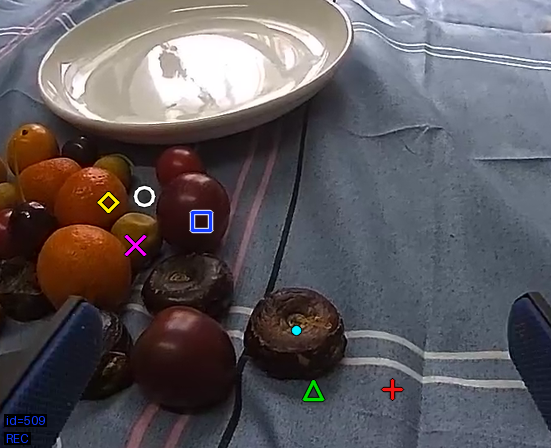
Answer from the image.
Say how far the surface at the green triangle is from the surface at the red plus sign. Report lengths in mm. 15 mm
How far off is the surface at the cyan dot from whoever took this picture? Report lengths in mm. 94 mm
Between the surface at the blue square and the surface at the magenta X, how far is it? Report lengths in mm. 17 mm
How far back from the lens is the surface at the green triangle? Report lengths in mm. 93 mm
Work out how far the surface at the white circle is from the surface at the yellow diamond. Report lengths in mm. 21 mm
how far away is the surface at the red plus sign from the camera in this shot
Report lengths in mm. 92 mm
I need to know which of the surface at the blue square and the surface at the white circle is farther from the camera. The surface at the white circle
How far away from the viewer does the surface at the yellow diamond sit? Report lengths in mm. 118 mm
